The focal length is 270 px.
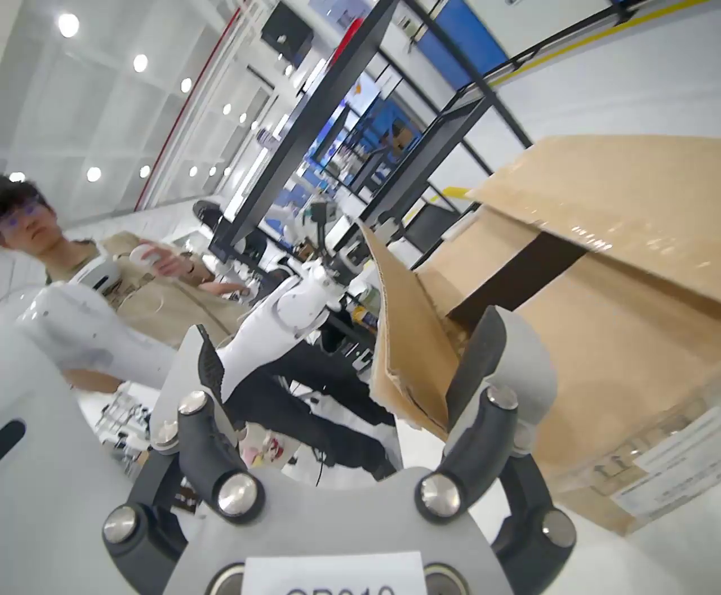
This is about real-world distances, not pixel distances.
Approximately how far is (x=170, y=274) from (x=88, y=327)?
1.607ft

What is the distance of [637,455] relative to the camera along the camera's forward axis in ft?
0.418

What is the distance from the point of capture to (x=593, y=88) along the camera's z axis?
4.886 ft

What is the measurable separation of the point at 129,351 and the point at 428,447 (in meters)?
0.522

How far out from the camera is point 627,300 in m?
0.154

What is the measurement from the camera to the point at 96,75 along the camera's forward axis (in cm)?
297.8

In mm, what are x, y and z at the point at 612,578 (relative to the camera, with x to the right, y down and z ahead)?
(206, 220, 186)

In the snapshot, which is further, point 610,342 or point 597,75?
point 597,75

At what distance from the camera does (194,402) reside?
0.253 ft

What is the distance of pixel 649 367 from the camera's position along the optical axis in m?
0.129

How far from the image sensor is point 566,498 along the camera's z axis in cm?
14.9

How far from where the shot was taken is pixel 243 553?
49 mm

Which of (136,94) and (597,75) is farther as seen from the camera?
(136,94)

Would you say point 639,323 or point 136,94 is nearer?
point 639,323

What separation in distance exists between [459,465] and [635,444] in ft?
0.436

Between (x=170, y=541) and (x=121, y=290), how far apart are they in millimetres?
998

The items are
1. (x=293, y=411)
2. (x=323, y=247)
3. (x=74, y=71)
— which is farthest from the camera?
(x=74, y=71)

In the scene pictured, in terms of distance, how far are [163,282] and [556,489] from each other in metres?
1.011

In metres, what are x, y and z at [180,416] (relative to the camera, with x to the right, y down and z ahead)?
(-0.048, 0.033, 0.075)

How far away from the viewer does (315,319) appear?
53.2 centimetres

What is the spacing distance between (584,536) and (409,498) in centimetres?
29.9

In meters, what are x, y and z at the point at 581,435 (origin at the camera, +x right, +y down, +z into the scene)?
(0.120, 0.071, 0.137)

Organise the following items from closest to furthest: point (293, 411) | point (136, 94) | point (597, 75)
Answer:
1. point (293, 411)
2. point (597, 75)
3. point (136, 94)
